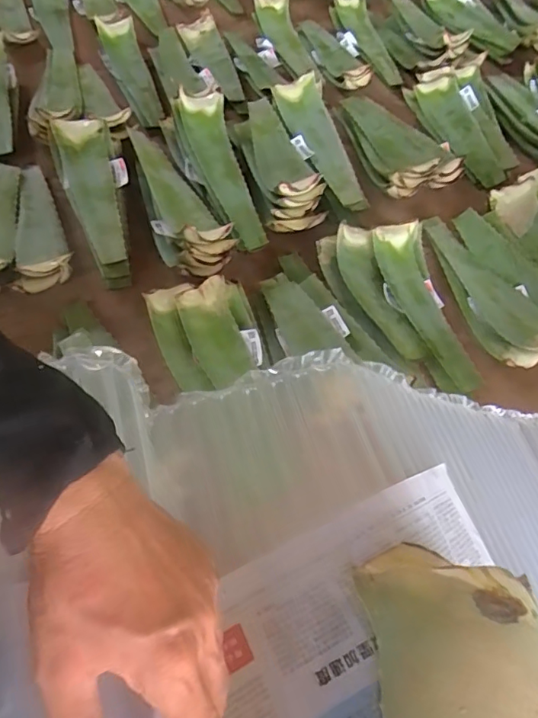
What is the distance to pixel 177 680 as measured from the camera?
0.729 ft

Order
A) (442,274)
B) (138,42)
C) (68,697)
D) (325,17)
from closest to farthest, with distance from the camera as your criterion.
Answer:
(68,697) → (442,274) → (138,42) → (325,17)

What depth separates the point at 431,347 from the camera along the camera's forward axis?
1042 millimetres

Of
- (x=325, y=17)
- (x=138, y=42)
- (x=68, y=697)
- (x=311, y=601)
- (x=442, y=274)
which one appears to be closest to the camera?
(x=68, y=697)

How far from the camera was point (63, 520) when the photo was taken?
225 millimetres

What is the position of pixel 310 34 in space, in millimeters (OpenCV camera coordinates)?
(136, -1060, 1708)

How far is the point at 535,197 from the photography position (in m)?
1.257

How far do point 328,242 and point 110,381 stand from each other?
851 mm

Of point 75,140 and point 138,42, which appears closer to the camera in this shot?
point 75,140

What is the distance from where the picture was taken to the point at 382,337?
1.048 m

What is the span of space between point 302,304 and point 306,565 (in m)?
0.739

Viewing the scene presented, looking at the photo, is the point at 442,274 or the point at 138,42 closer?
the point at 442,274

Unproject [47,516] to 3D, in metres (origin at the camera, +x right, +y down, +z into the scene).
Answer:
(-0.094, 0.067, 0.223)

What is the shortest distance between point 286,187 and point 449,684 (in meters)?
0.978

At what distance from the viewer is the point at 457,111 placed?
4.849 ft

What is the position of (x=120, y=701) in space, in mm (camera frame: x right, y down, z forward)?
(-76, 175, 266)

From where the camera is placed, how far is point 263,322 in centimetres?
107.5

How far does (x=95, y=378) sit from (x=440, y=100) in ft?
4.916

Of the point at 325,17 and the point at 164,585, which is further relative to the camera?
the point at 325,17

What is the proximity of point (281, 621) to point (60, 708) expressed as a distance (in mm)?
163

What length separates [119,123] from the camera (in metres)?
1.297

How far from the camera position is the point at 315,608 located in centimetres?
35.3

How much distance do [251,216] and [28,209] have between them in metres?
0.494
